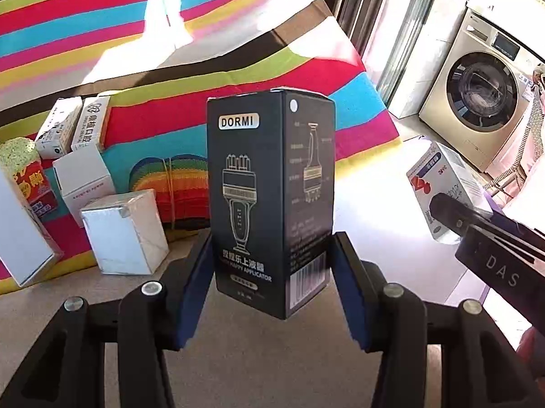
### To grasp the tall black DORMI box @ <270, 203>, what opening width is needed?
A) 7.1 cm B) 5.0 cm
B

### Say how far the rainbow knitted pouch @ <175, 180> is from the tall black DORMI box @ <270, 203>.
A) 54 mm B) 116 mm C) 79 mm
B

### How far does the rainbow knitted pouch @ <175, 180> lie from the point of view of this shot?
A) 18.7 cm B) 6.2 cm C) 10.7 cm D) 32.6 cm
A

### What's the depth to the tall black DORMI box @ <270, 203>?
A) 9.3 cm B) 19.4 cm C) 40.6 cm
A

